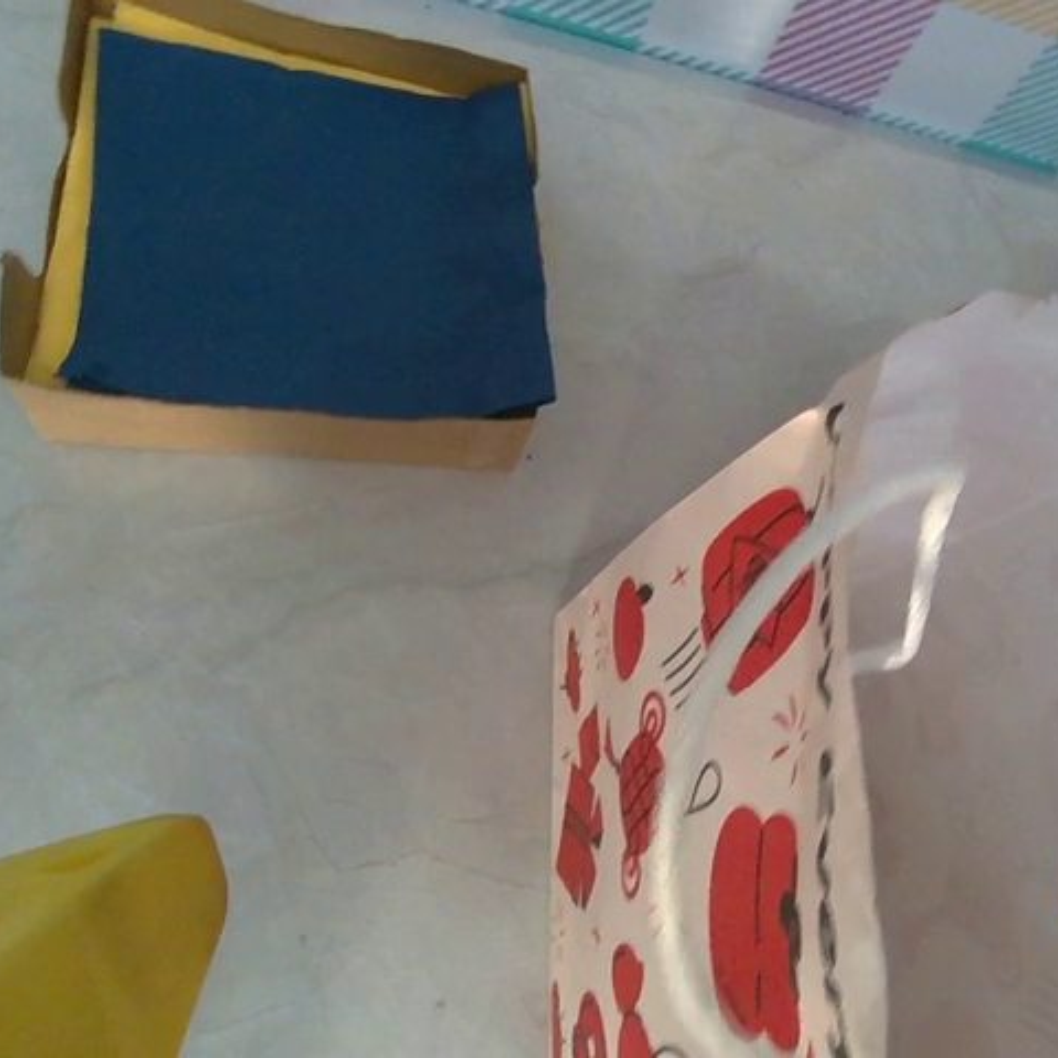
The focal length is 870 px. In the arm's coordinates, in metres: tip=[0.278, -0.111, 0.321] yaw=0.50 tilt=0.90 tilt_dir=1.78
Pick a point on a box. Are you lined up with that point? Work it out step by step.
Box: at (71, 417)
Where the gripper would land if lowered straight down: (391, 883)
Gap right in the image ≈ -0.147 m
Gap up in the image ≈ 0.175 m
Image right, in the arm's axes = (cos(yaw), sin(yaw)) = (cos(0.50), sin(0.50)) = (0.878, 0.479)
Image up, in the arm's axes = (-sin(yaw), cos(yaw)) = (-0.479, 0.878)
Move = gap right × image right + gap up × image up = -0.147 × (0.878, 0.479) + 0.175 × (-0.479, 0.878) = (-0.213, 0.083) m
New position = tip + move = (0.278, -0.111) + (-0.213, 0.083) = (0.065, -0.028) m
Length of the move = √((-0.213)² + 0.083²) = 0.229 m
Lined up (within 0.02 m)? 0.229 ≥ 0.02, so no
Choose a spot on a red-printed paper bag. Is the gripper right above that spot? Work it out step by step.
Red-printed paper bag: at (715, 915)
Where the gripper would land if lowered straight down: (391, 883)
Gap right in the image ≈ 0.071 m
Gap up in the image ≈ -0.009 m
Image right, in the arm's axes = (cos(yaw), sin(yaw)) = (cos(0.50), sin(0.50)) = (0.878, 0.479)
Image up, in the arm's axes = (-sin(yaw), cos(yaw)) = (-0.479, 0.878)
Move = gap right × image right + gap up × image up = 0.071 × (0.878, 0.479) + (-0.009) × (-0.479, 0.878) = (0.067, 0.026) m
New position = tip + move = (0.278, -0.111) + (0.067, 0.026) = (0.345, -0.085) m
Length of the move = √(0.067² + 0.026²) = 0.072 m
Lined up (within 0.02 m)? 0.072 ≥ 0.02, so no
